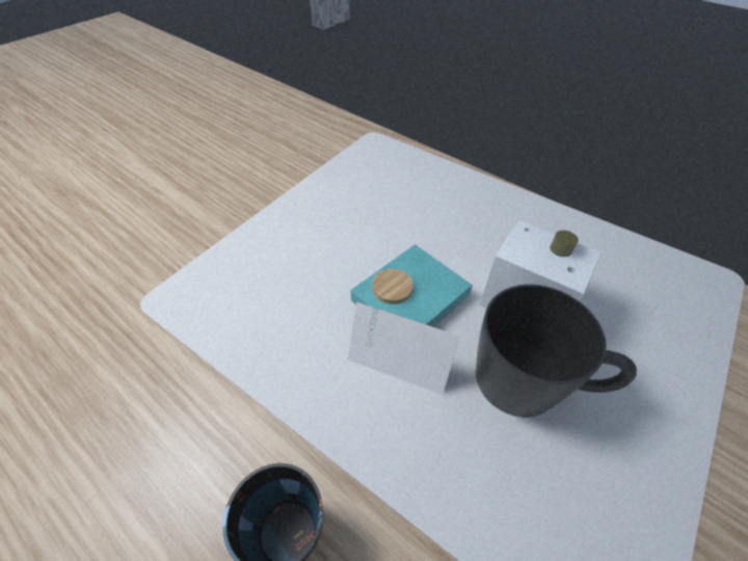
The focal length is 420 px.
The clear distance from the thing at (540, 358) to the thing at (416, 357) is 0.014 m.
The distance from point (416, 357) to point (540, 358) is 0.106 m.
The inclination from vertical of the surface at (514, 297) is 3 degrees.
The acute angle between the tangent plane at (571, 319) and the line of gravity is 4 degrees.
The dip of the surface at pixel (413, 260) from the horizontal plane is 0 degrees.
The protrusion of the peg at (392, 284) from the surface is 0.007 m.
